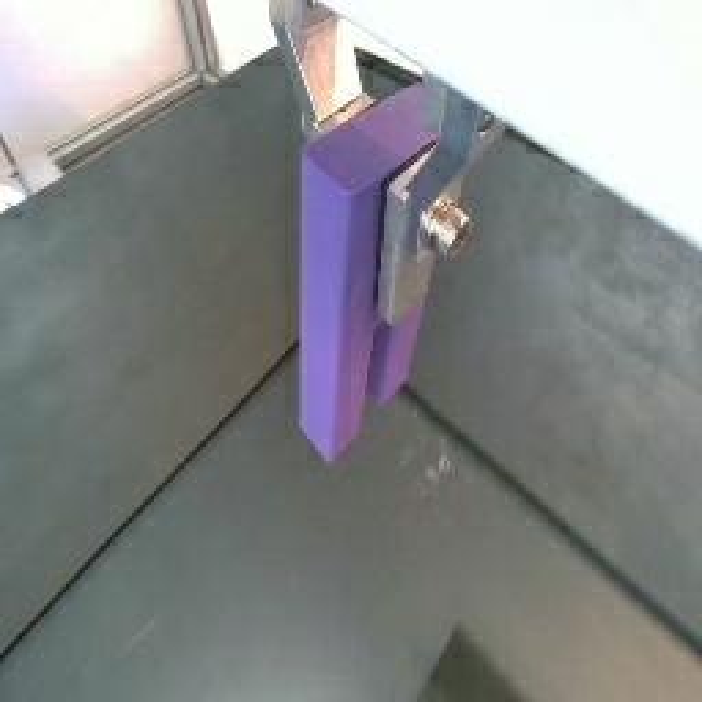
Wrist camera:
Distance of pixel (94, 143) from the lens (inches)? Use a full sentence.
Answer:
In this image, the depth of pixel (94, 143) is roughly 28.8 in.
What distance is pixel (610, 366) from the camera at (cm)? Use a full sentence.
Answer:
Along the camera's viewing axis, pixel (610, 366) is 34.4 cm out.
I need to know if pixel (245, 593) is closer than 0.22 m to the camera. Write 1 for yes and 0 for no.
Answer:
0
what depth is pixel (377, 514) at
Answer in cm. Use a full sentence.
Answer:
Pixel (377, 514) lies at roughly 37.9 cm from the camera.
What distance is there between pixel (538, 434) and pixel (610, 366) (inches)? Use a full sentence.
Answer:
Measured in 3D, the distance from pixel (538, 434) to pixel (610, 366) is 2.7 in.
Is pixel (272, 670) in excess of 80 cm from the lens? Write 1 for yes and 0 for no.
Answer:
0
